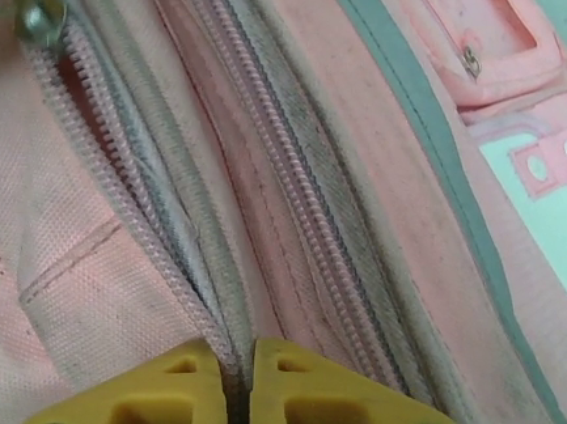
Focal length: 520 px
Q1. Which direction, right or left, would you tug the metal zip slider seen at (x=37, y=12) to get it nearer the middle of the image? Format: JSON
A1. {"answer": "right"}

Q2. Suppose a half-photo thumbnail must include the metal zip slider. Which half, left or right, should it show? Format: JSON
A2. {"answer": "left"}

